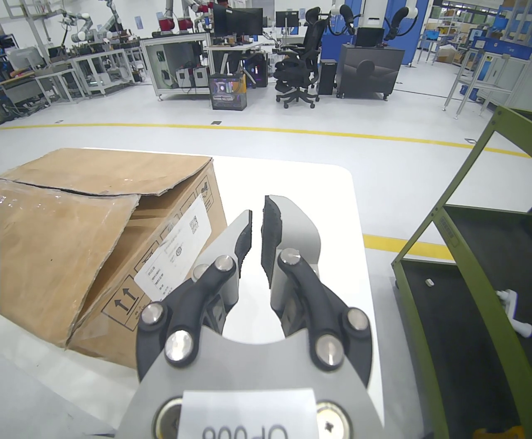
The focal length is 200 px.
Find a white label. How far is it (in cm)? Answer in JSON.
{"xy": [165, 270], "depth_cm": 20.9}
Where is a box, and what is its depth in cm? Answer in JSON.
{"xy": [84, 218], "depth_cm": 17.5}
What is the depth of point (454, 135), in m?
1.959
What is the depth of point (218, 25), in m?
2.501
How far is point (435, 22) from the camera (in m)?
4.143
